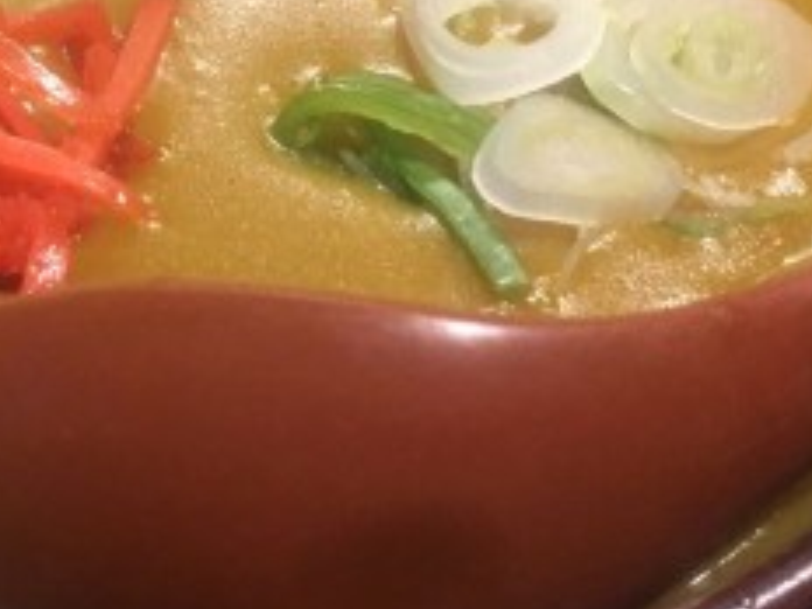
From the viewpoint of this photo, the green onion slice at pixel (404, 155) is 0.315 meters away.
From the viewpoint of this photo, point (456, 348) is 0.282 meters away.
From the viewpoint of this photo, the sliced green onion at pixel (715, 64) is 0.319 meters away.
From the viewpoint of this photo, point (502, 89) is 0.319 meters away.
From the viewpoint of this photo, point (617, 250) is 0.309 meters away.
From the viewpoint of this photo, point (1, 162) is 0.309 meters away.
